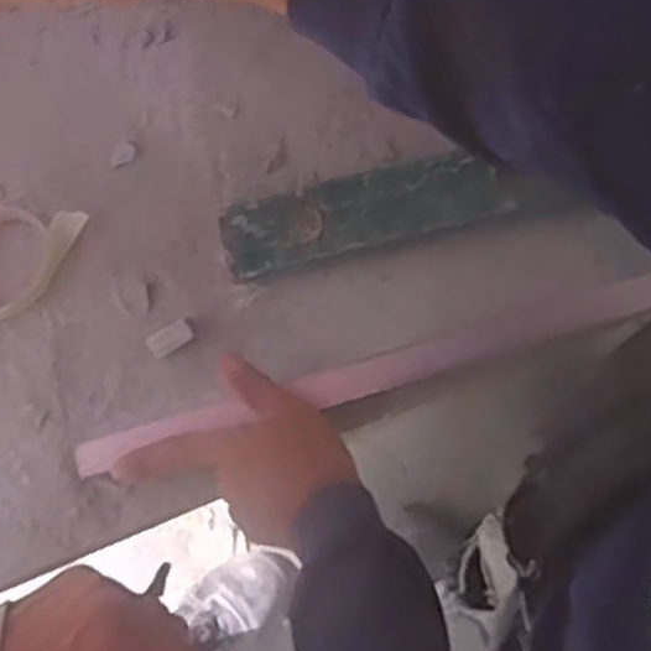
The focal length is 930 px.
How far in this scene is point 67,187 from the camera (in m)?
0.749

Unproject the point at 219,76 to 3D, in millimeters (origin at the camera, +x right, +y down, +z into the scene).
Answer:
(-88, -206, 745)

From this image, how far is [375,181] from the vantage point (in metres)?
0.707

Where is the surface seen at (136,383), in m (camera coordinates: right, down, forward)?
(-0.143, 0.039, 0.729)

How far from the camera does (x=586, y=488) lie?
57.5cm

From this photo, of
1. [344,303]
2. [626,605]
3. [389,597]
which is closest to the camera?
[626,605]

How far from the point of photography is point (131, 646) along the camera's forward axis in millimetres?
551

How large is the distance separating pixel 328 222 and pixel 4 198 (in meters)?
0.267

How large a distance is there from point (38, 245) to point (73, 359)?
3.61 inches

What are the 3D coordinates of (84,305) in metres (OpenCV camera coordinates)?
(-0.188, -0.020, 0.739)

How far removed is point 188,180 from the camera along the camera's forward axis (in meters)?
0.743

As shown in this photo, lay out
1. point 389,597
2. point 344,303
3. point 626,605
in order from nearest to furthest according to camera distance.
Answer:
point 626,605
point 389,597
point 344,303

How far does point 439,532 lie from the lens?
143.3 centimetres

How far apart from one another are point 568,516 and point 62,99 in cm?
49.9

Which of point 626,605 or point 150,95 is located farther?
point 150,95

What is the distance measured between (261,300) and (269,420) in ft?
0.350

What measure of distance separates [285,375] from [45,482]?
0.191 meters

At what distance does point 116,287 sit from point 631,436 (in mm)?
397

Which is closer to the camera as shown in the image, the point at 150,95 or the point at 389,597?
the point at 389,597

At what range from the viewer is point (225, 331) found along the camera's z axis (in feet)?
2.413

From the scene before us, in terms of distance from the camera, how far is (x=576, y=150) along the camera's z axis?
35.5cm

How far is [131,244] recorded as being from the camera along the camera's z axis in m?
0.742

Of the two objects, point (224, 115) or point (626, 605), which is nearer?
point (626, 605)
